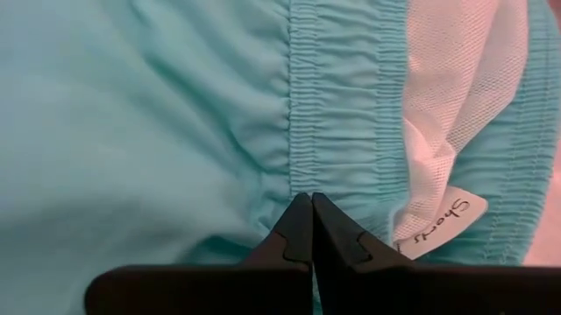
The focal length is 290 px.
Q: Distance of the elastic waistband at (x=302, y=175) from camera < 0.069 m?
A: no
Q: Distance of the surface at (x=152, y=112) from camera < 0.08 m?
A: no
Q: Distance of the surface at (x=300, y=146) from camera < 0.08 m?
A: no
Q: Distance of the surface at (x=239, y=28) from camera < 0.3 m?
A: yes
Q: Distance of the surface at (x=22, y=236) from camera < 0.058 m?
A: no
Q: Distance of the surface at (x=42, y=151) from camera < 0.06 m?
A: no
